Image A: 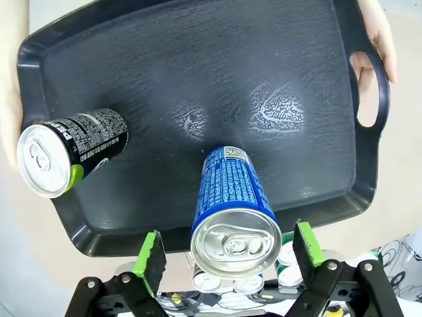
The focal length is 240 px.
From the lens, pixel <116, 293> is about 88 mm away.
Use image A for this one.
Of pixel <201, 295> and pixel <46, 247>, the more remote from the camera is pixel <201, 295>.
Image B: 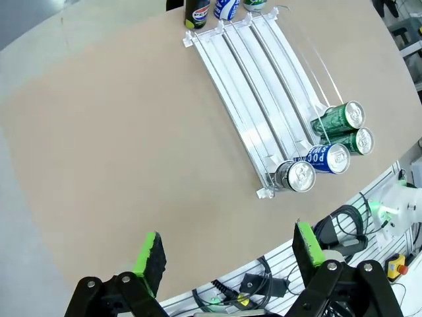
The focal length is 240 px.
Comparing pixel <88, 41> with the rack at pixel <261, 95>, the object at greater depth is pixel <88, 41>.
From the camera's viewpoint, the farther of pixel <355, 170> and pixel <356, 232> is pixel <356, 232>.
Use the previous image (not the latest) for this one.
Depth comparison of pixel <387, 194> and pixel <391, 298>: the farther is pixel <387, 194>.
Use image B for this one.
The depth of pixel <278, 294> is 628 mm.
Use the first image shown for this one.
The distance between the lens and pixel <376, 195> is 469 mm.
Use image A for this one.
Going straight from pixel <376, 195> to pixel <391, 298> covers 515 mm.
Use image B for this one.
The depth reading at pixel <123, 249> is 457 mm.
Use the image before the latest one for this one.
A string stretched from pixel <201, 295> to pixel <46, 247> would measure 511 mm.
